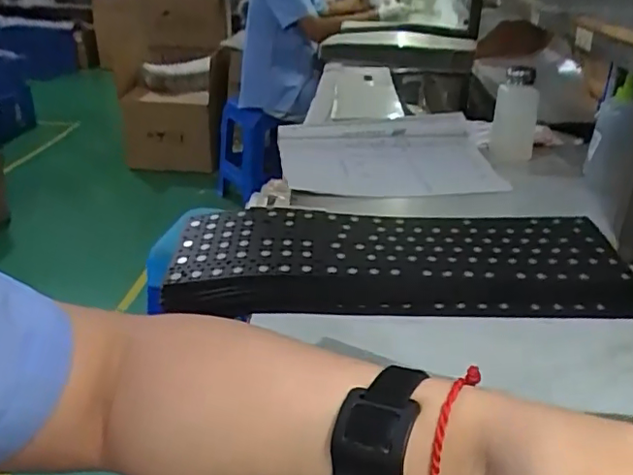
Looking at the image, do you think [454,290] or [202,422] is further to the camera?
[454,290]

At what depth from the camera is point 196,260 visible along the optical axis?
1.708ft

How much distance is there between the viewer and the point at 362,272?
1.660 feet

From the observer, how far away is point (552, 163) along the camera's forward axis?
2.809ft

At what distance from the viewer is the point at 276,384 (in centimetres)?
28.7

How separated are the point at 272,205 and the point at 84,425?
32.9 cm

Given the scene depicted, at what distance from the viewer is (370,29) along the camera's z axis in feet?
4.009

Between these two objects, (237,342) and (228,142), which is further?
(228,142)

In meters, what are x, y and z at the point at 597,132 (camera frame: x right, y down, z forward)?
(0.391, -0.146, 0.771)

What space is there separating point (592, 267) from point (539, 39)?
2.811ft

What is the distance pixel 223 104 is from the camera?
228.0 cm

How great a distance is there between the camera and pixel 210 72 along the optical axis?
7.253 ft

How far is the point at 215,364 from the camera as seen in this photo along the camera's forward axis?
309 mm

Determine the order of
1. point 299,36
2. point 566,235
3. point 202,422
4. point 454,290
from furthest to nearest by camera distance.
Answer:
point 299,36
point 566,235
point 454,290
point 202,422

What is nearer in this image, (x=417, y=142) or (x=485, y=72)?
(x=417, y=142)

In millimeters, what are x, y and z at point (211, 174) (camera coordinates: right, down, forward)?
(-459, -274, 2463)

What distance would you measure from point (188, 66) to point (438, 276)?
7.021 feet

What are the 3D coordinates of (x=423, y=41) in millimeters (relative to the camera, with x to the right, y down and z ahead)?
(232, -426, 1211)

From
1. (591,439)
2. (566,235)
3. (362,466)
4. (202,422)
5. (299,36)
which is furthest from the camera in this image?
(299,36)

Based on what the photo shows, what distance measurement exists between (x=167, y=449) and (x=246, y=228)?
276mm

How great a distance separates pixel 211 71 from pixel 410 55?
4.038ft

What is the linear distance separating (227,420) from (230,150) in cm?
216.6

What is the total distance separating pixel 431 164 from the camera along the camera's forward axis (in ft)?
2.962
